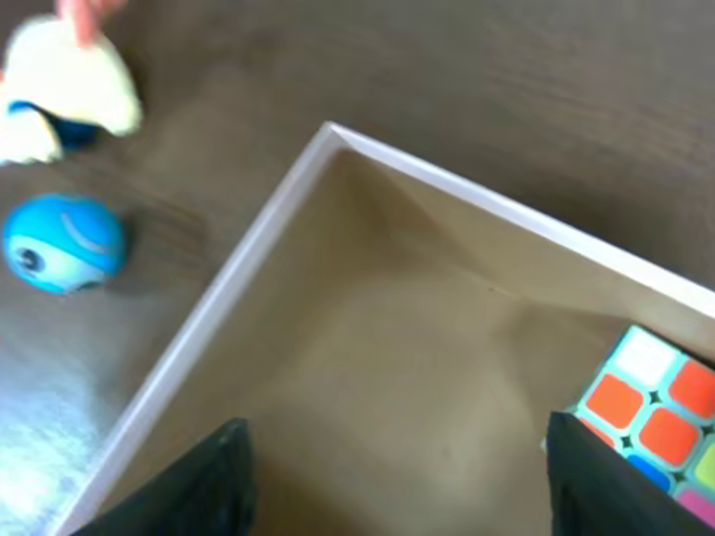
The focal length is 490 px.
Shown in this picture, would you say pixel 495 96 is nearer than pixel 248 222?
Yes

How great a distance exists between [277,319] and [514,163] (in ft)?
0.52

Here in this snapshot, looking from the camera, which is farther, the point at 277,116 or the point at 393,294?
the point at 277,116

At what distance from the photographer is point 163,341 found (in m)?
0.30

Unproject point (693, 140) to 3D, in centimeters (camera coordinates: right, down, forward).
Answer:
(17.7, -6.7, 24.2)

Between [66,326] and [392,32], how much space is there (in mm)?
291

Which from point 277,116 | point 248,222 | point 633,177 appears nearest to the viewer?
point 633,177

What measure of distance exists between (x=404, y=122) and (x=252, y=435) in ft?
0.66

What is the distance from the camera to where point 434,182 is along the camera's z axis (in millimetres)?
174

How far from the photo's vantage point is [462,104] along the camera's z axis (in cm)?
29.1

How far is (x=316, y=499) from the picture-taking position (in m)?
0.24

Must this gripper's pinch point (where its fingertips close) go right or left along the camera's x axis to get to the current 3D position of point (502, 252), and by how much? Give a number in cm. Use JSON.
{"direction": "right", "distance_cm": 5.5}

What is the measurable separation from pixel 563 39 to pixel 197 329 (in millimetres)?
267

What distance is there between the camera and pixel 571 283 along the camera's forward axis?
0.603 ft

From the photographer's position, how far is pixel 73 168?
370 mm

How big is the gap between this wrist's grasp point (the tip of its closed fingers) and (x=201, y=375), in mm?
113

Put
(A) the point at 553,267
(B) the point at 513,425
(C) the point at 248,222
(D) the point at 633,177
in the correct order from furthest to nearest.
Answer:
(C) the point at 248,222, (D) the point at 633,177, (B) the point at 513,425, (A) the point at 553,267

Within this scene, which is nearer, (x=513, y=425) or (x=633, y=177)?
(x=513, y=425)

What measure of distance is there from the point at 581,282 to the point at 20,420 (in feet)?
1.09

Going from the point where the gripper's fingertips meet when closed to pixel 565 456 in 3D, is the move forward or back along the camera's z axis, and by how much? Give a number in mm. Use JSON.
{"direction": "back", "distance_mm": 20}

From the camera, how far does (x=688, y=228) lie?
0.23 m

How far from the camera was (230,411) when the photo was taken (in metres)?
0.22

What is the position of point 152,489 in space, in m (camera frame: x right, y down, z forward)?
(-0.028, 0.031, 0.069)

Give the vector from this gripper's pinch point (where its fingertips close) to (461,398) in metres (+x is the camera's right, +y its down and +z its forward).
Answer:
(0.046, 0.030, 0.141)

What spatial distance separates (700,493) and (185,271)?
11.04 inches

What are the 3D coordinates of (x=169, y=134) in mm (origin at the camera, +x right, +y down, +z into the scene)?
(-134, -96, 353)

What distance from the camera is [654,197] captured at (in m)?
0.24
